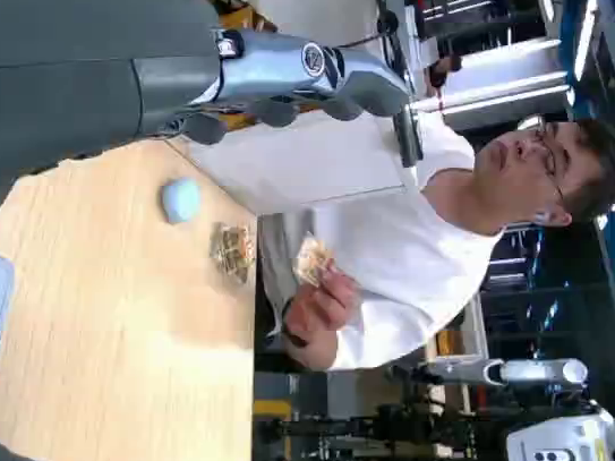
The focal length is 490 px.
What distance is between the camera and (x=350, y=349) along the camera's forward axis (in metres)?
0.792

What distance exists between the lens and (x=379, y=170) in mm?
682

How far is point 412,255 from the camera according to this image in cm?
81.1

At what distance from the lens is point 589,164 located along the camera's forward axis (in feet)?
2.470

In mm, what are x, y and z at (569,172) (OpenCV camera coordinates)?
(393, -87, 759)

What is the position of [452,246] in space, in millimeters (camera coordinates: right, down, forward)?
(233, 25, 809)

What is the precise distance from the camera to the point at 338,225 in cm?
83.5

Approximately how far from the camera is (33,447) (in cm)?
36.3

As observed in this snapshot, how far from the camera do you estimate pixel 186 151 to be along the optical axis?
24.11 inches

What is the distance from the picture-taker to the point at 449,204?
2.700 feet

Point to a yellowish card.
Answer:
(312, 259)
